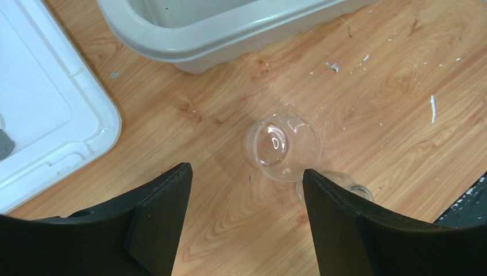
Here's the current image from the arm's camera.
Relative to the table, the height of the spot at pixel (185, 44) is 146 mm.
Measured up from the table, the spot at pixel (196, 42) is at 146 mm.
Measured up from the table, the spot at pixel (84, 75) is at 16 mm.
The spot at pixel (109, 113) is 16 mm above the table.
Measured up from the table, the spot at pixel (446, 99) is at 0 mm.
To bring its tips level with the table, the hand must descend 112 mm.
